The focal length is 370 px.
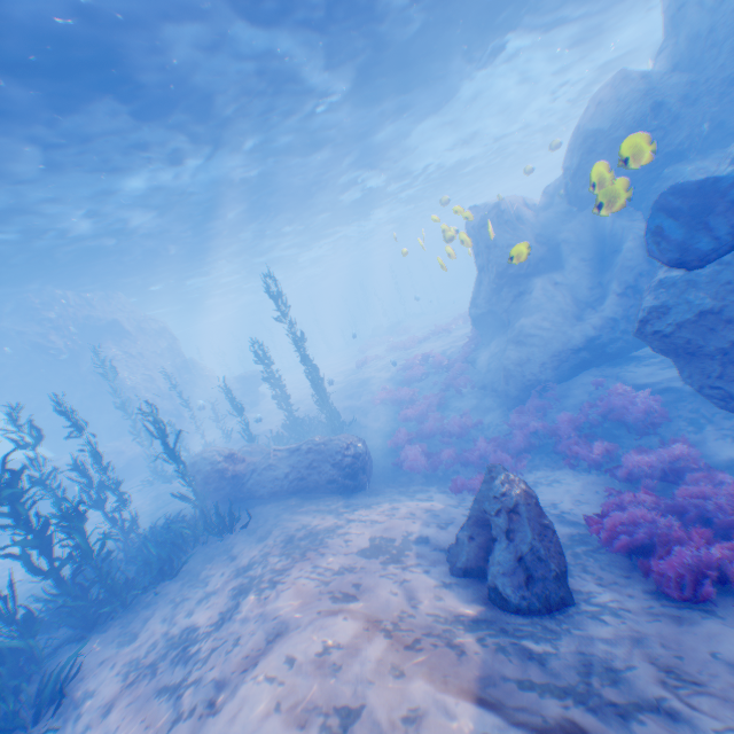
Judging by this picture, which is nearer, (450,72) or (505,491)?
(505,491)

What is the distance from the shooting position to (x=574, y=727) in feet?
10.4

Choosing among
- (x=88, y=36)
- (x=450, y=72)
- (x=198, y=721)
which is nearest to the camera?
(x=198, y=721)

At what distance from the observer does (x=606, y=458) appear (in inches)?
414

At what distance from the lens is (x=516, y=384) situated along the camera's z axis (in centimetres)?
1462

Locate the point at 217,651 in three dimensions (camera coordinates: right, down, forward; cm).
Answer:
(-221, 420, 541)

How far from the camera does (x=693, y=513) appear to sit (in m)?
6.95

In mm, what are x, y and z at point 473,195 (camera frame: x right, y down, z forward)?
(14887, -24060, 51500)

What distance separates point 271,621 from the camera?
5375 mm

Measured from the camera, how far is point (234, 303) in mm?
59125

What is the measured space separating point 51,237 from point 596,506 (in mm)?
23418

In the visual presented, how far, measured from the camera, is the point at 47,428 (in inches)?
1029

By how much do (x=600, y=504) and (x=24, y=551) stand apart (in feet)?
42.2

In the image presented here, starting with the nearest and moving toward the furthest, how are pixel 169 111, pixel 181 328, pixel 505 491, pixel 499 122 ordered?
pixel 505 491 < pixel 169 111 < pixel 499 122 < pixel 181 328

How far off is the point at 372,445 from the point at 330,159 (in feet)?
52.9

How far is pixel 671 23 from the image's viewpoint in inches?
512

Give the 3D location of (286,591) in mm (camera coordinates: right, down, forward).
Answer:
(-1390, 3854, 6309)

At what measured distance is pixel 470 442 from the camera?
48.4 feet

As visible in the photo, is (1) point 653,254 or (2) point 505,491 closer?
(2) point 505,491

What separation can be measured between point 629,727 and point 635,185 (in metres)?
16.5

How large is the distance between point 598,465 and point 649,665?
7.21 metres

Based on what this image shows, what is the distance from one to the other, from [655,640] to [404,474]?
31.5ft

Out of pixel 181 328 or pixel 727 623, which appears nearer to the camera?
pixel 727 623
